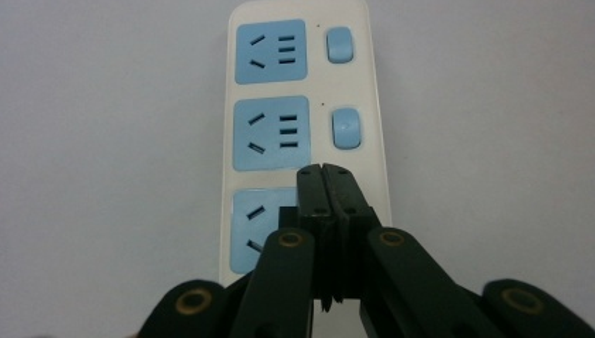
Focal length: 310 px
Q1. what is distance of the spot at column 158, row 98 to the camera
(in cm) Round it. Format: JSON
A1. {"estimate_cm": 18}

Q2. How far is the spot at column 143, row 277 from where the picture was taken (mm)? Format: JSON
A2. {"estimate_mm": 155}

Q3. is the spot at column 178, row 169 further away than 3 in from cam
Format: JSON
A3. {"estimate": true}

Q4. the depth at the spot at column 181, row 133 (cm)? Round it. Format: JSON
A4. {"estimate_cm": 17}

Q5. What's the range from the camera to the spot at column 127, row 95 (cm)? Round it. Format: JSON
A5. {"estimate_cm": 18}

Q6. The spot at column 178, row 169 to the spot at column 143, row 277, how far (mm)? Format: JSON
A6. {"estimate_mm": 58}

